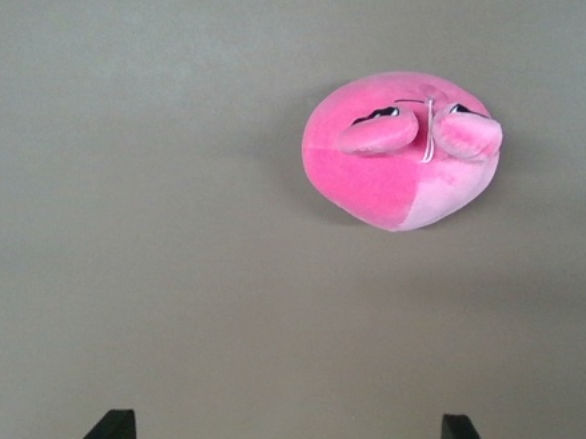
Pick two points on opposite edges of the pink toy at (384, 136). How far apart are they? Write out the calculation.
Physical span ≈ 16.2 cm
Opposite edges: (326, 99), (475, 195)
Span in pixels = √((475 − 326)² + (195 − 99)²) = 177 px
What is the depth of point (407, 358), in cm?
63.1
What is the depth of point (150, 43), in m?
0.57
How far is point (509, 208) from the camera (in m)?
0.57
